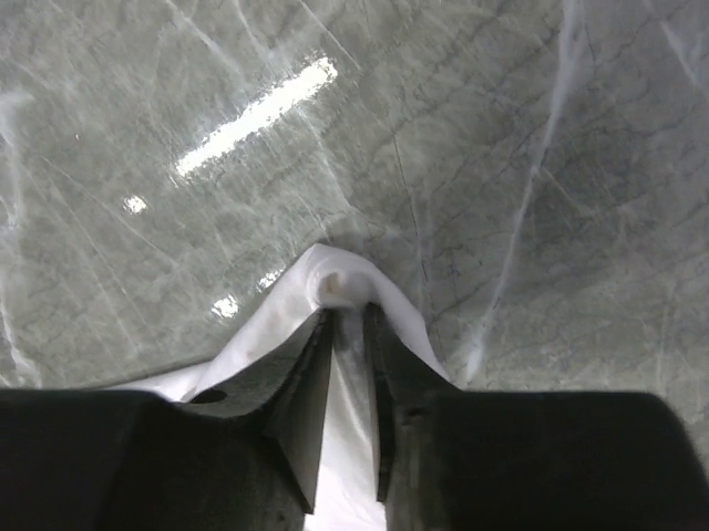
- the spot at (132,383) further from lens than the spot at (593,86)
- yes
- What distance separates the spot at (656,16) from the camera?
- 91 millimeters
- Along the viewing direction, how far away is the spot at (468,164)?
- 116 millimeters
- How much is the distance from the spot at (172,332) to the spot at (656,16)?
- 186 millimeters
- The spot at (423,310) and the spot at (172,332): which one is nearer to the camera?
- the spot at (423,310)
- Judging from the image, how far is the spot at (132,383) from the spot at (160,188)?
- 113 millimeters
